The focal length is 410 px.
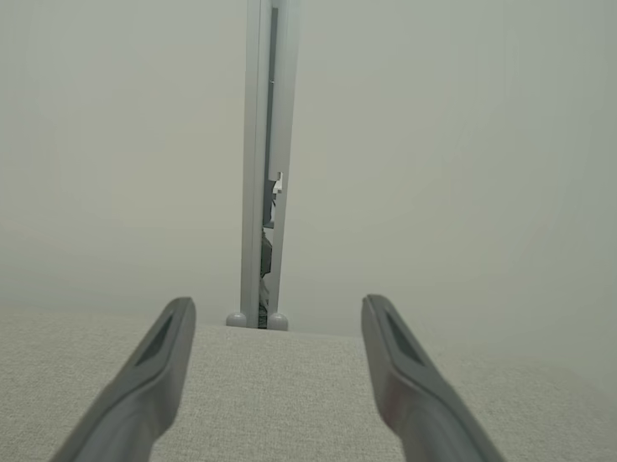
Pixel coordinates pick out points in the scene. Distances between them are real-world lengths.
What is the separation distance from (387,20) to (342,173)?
0.233 m

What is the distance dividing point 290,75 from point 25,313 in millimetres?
489

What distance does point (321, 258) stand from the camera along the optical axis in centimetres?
73.8

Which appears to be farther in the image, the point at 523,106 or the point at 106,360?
the point at 523,106

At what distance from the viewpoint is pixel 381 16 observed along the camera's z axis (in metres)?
0.624

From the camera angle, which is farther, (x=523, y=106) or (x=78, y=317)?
(x=523, y=106)

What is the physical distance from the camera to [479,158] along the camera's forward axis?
688mm

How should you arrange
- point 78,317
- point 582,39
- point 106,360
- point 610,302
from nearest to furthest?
point 106,360 < point 78,317 < point 582,39 < point 610,302

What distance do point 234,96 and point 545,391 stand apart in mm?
551

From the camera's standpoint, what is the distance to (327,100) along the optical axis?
2.157 ft

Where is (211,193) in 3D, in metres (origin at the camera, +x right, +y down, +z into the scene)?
(-0.163, -0.063, 0.688)

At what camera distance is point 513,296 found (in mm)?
762

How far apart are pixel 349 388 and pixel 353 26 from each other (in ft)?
1.690

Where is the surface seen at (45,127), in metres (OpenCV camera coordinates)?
(-0.426, -0.168, 0.640)

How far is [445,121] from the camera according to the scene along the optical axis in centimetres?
67.0

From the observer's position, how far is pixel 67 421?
27.5 centimetres

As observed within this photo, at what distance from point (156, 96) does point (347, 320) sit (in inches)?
20.00

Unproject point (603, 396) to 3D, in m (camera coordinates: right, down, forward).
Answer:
(0.290, 0.163, 0.424)

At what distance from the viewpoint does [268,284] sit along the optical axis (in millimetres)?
754

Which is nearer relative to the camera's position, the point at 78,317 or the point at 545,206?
the point at 78,317

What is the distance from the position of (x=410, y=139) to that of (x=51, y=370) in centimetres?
57.6

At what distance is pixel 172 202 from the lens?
68.9cm

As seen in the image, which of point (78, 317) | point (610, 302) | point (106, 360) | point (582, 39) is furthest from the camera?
point (610, 302)
